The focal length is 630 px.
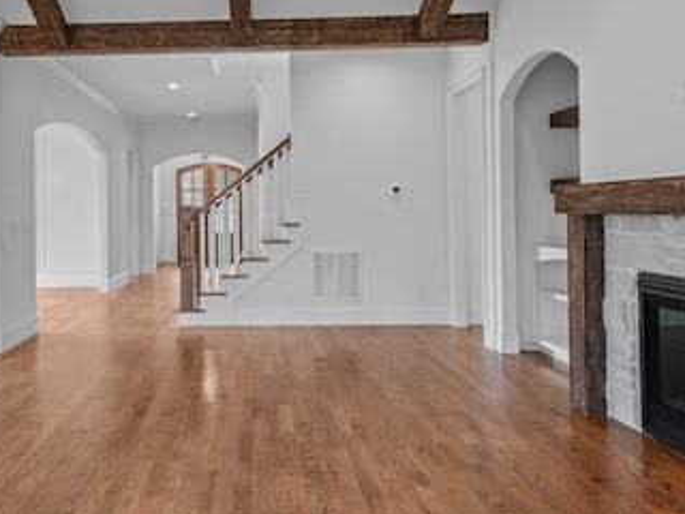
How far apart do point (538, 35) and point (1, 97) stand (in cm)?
448

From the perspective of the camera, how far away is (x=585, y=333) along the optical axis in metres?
4.15

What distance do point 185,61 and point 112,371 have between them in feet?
13.1

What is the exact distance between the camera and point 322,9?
545 cm

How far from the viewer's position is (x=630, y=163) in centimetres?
388

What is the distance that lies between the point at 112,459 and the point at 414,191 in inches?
179

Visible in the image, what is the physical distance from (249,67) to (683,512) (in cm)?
602

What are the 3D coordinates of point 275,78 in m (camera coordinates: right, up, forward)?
(-0.87, 2.25, 7.70)

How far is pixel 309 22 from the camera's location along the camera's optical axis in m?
5.50

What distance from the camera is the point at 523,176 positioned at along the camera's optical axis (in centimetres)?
577

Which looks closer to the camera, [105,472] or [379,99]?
[105,472]

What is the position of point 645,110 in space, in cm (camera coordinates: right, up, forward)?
(162, 82, 371)

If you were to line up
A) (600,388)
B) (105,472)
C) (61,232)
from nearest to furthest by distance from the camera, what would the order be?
1. (105,472)
2. (600,388)
3. (61,232)

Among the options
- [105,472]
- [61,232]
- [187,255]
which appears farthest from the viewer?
[61,232]

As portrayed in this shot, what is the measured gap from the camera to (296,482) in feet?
9.71

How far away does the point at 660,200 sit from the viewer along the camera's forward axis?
3393 millimetres

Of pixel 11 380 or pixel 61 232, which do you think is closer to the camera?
pixel 11 380

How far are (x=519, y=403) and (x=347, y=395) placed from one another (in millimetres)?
1081

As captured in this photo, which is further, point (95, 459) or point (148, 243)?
point (148, 243)

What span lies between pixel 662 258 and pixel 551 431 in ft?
3.67

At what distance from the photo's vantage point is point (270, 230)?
7149mm

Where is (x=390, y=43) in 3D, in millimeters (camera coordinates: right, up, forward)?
(406, 1939, 5712)

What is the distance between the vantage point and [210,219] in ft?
22.4
